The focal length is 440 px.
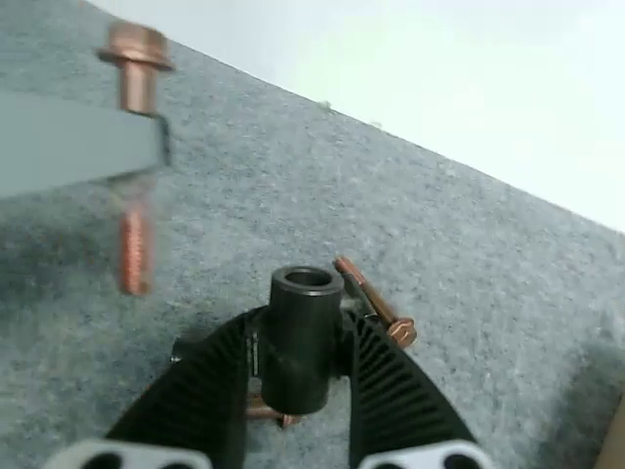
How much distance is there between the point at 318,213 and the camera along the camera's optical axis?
13.28 inches

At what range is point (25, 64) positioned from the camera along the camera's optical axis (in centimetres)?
42.7

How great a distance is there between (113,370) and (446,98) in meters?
0.369

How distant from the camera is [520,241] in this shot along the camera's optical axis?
367 mm

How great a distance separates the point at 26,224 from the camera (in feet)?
0.878

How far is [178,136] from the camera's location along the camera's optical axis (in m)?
0.381

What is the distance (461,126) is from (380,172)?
10.2 cm

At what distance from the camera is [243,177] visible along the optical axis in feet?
1.162

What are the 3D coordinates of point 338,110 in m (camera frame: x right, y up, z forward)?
(0.017, 0.138, 0.488)

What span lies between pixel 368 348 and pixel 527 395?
0.185 m

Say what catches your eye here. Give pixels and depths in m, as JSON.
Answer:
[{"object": "black sleeve", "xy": [306, 292], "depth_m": 0.114}]

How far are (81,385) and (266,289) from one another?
0.348ft

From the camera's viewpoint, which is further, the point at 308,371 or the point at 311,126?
the point at 311,126

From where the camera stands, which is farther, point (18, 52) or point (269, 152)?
point (18, 52)

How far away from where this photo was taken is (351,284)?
0.871ft

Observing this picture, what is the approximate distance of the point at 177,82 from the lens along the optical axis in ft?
1.510

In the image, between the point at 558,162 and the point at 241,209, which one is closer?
the point at 241,209

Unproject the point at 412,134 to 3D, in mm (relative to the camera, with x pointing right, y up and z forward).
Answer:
(94, 106, 463)
